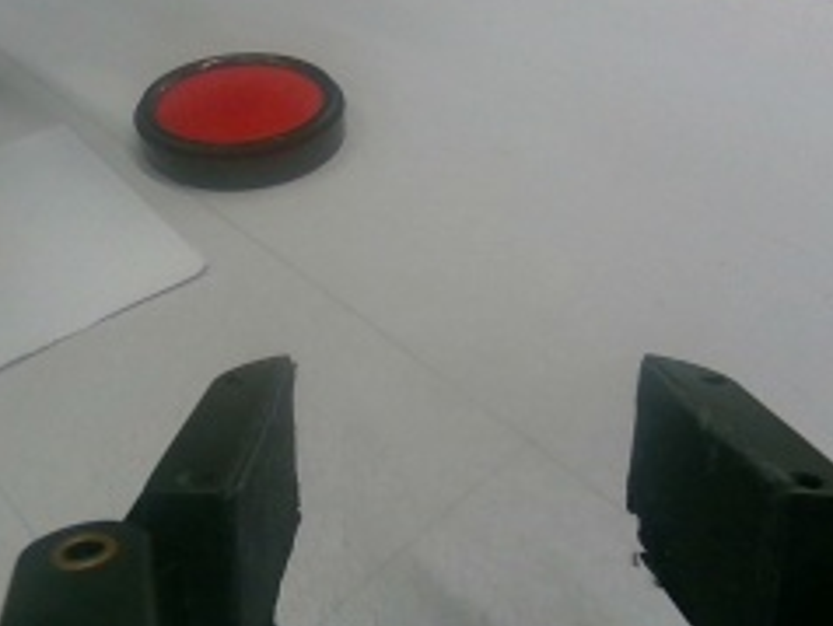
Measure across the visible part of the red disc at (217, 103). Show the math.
True size ~ 5.5 cm
Opposite edges: (159, 103), (323, 103)
Apparent size = 323 - 159 = 164 px
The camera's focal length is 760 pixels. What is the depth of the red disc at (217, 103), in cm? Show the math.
Distance = focal length * true size / apparent size = 760 * 5.5 / 164 = 25.5 cm
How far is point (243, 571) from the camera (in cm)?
7.3
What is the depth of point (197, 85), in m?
0.26
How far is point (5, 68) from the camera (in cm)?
29.7
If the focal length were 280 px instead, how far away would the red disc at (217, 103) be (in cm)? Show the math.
Distance = focal length * true size / apparent size = 280 * 5.5 / 164 = 9.4 cm
